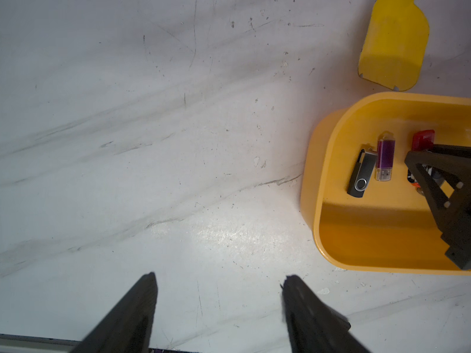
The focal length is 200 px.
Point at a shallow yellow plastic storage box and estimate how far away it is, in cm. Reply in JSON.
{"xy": [377, 232], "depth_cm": 26.5}
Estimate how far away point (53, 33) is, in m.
0.21
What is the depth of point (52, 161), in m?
0.24
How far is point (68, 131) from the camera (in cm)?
23.2
